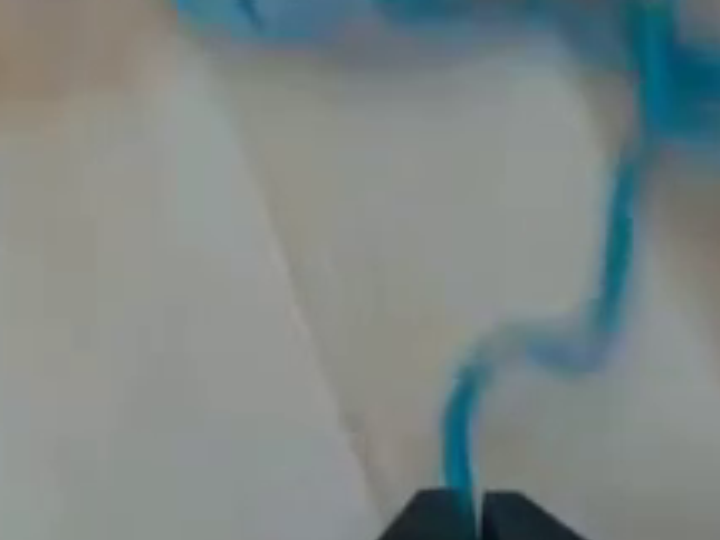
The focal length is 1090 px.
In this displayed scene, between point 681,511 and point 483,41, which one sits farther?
point 483,41

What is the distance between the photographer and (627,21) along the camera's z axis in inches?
6.08

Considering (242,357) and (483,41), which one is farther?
(483,41)

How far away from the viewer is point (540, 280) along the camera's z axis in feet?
0.450

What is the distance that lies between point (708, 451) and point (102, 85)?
9.0 cm

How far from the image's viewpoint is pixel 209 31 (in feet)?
0.489

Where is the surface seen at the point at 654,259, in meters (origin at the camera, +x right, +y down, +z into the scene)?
(0.038, -0.001, 0.140)

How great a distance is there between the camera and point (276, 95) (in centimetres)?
14.6

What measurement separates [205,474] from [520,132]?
0.061 meters

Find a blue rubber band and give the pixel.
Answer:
(621, 243)

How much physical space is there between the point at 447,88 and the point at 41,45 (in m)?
0.054

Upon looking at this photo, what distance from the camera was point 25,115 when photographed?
14.2 cm

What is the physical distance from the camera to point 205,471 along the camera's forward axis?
0.406ft

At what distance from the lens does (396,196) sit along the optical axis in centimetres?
14.1

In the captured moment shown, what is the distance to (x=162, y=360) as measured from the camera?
129mm

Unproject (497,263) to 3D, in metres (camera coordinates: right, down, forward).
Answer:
(0.017, -0.001, 0.138)

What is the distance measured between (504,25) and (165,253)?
0.187 ft
